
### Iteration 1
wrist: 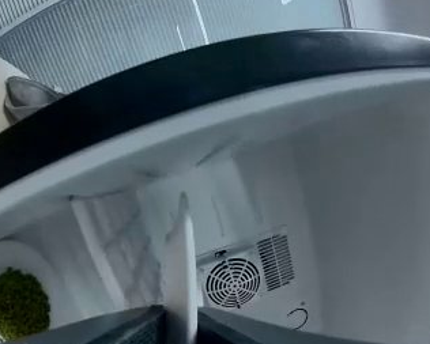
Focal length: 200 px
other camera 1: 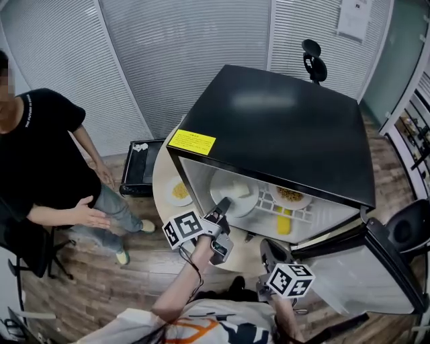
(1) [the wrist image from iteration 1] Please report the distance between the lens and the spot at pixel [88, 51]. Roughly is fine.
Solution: 0.76 m.
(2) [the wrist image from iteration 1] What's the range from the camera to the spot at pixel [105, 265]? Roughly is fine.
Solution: 0.09 m.

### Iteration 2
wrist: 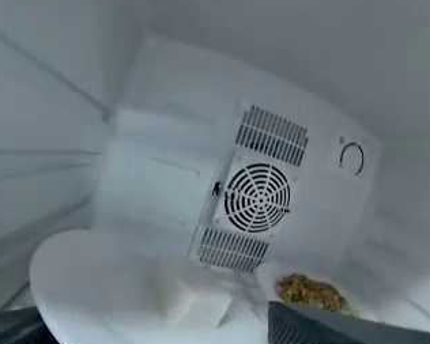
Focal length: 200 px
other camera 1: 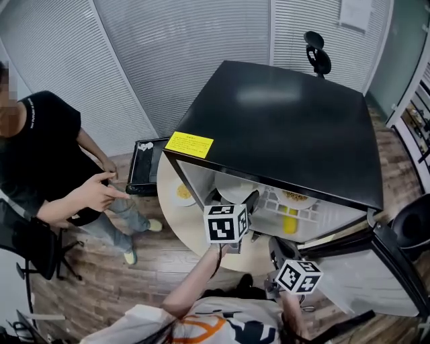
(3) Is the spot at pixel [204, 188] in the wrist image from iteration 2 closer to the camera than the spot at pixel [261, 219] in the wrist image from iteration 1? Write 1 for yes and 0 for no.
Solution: 1
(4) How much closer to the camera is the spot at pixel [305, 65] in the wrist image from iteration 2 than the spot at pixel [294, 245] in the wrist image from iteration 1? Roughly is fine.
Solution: 0.09 m.
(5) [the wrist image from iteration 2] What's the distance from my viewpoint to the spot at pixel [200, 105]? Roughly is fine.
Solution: 0.20 m.
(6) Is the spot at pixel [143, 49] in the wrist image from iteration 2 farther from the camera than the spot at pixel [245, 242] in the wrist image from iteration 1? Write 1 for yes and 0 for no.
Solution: 0
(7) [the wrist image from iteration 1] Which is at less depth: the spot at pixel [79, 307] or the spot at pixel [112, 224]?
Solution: The spot at pixel [112, 224].
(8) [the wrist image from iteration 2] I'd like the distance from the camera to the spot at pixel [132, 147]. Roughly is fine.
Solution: 0.19 m.
